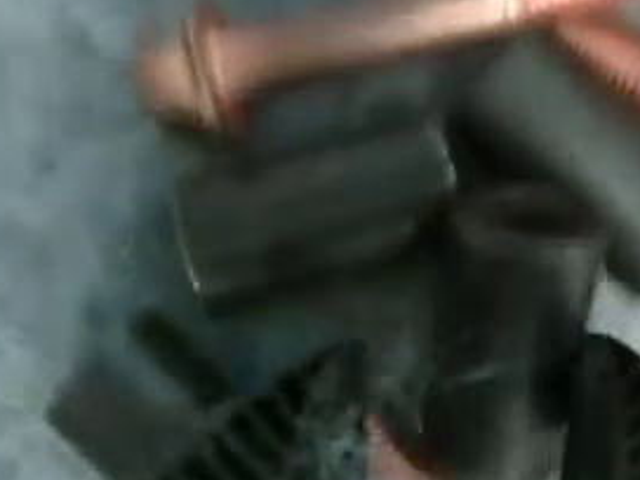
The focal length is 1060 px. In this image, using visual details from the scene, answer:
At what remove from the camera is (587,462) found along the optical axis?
107 mm

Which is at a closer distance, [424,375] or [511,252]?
[511,252]

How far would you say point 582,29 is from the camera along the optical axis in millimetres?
132

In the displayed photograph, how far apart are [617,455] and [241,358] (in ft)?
0.184

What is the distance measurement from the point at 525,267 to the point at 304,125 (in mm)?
43

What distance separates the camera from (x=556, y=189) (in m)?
0.123

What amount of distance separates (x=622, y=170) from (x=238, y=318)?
5.3 cm

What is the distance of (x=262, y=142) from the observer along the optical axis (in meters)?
0.143

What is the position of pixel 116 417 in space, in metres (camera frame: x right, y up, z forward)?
(-0.023, -0.021, 0.129)

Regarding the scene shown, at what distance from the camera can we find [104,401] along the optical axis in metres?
0.130

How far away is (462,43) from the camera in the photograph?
0.141 metres

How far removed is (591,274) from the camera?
0.115m

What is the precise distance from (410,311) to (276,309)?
0.057 feet

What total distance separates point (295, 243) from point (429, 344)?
0.95 inches

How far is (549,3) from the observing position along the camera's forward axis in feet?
0.416

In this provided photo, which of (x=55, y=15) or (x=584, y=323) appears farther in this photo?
(x=55, y=15)

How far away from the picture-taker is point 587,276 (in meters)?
0.115

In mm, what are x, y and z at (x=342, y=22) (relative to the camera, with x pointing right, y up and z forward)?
(3, 27, 132)

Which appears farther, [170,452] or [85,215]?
[85,215]

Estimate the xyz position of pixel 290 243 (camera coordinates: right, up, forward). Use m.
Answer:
(-0.003, 0.000, 0.128)
